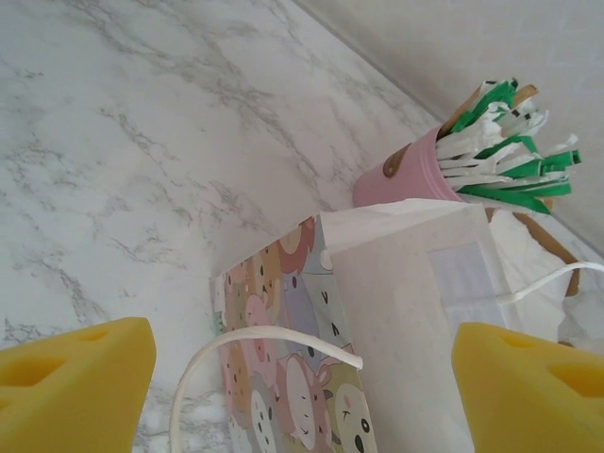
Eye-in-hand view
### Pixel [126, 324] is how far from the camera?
8.5 cm or so.

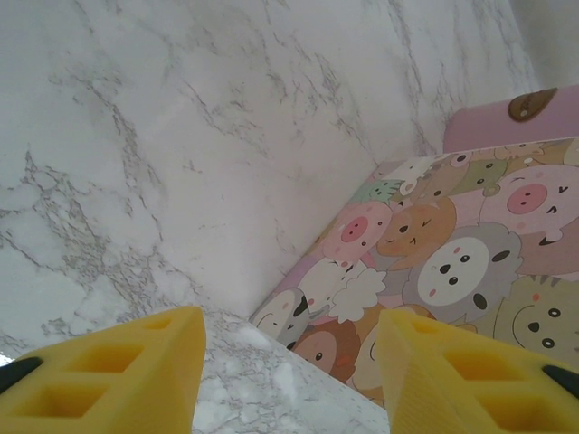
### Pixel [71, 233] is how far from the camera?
21.8 cm or so.

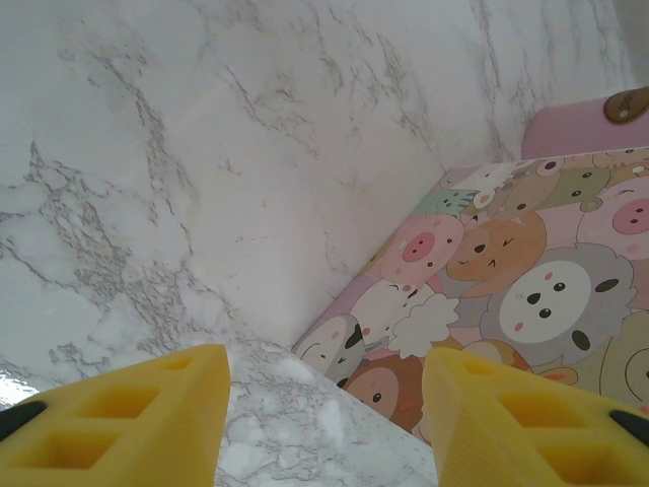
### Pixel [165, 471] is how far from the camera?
6.1 cm or so.

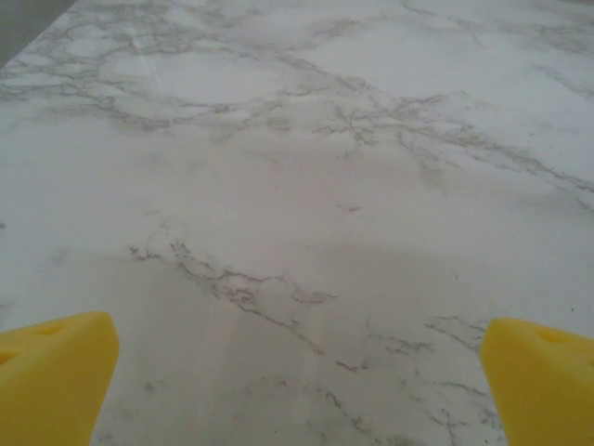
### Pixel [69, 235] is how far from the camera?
17.2 cm or so.

